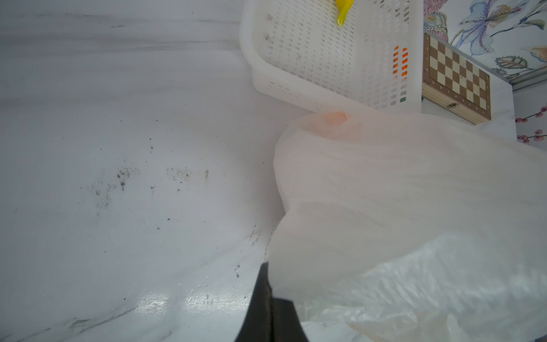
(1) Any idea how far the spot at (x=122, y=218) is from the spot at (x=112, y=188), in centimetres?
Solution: 3.5 centimetres.
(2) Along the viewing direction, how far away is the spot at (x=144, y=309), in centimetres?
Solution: 22.7 centimetres.
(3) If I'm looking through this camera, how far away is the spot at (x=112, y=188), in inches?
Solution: 9.1 inches.
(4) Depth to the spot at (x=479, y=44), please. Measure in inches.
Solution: 21.4 inches.
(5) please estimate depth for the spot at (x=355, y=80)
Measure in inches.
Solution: 14.6 inches.
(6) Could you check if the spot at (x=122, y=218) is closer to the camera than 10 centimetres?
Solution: No.
